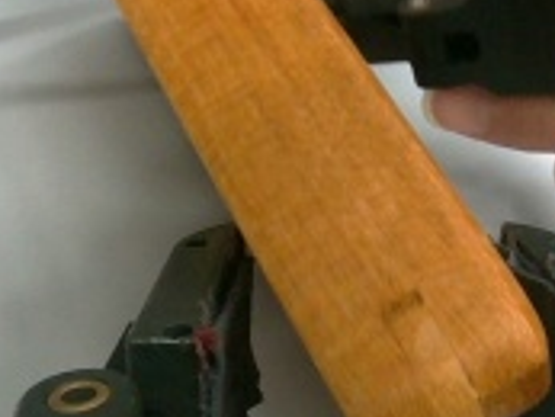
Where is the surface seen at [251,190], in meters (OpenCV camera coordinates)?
(-0.003, -0.002, 0.089)

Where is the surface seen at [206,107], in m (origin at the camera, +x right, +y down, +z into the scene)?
(-0.009, -0.013, 0.093)

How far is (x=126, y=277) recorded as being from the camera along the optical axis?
181 mm

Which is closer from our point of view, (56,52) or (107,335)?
(107,335)

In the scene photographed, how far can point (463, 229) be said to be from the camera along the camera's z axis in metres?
0.084

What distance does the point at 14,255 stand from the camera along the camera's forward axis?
174 mm

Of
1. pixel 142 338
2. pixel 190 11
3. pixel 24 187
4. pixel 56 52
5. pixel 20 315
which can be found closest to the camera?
pixel 142 338

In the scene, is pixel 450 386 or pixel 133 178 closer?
pixel 450 386

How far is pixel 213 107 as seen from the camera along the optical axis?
93 millimetres

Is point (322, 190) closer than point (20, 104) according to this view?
Yes

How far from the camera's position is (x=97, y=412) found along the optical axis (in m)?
0.068

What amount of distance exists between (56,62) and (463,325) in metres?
0.172

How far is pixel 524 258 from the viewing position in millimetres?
95

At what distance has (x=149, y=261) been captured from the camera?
0.185 m

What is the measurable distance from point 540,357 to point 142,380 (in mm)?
46

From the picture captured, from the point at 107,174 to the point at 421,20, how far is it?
0.097 m

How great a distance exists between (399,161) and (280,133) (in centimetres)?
1.6

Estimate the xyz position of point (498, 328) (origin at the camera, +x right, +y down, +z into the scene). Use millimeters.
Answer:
(26, 14, 79)

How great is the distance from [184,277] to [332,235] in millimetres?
21

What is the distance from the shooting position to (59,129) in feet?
0.660

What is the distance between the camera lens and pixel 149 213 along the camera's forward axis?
195mm

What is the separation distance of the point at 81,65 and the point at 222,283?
0.147 metres

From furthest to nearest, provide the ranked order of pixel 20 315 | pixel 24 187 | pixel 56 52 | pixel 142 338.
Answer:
pixel 56 52 → pixel 24 187 → pixel 20 315 → pixel 142 338
